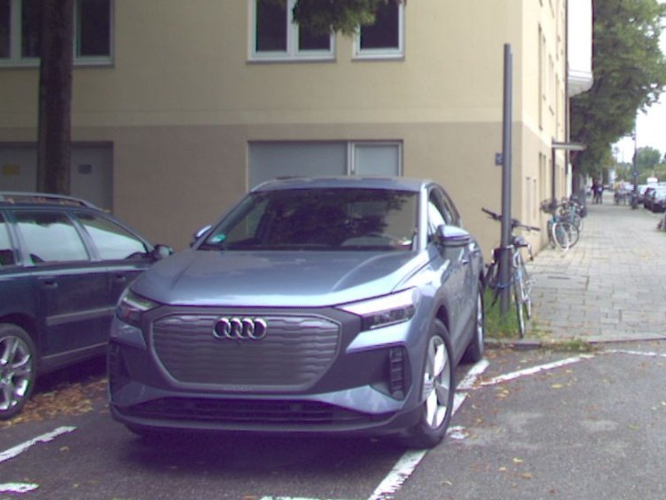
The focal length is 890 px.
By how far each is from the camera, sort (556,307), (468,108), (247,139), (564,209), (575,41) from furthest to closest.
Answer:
(575,41) > (564,209) > (247,139) > (468,108) > (556,307)

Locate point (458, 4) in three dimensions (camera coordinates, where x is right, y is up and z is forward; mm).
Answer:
(2170, 4090, 14894)

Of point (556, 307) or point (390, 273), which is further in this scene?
point (556, 307)

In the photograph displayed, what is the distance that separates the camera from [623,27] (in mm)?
47786

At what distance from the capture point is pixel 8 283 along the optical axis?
20.2 feet

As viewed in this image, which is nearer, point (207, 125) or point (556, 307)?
point (556, 307)

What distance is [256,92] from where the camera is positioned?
1602cm

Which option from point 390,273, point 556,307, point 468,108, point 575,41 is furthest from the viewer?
point 575,41

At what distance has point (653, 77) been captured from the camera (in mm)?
47737

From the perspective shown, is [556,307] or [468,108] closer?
[556,307]

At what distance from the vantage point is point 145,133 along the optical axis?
1666 cm

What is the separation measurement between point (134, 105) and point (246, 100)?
2140 mm

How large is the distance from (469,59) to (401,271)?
10.8 metres

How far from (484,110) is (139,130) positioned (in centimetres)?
637

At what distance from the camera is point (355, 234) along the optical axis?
7.27m

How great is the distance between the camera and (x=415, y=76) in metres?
15.2

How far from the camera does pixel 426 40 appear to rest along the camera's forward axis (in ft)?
49.4

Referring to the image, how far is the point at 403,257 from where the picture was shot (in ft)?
16.4

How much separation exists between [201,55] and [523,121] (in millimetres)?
5933

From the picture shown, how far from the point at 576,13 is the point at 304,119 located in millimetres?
28021

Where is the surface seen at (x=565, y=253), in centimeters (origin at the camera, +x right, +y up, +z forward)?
(490, -9, 1829)

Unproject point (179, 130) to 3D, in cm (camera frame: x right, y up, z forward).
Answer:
(-274, 212, 1649)

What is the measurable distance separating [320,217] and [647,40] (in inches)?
1834
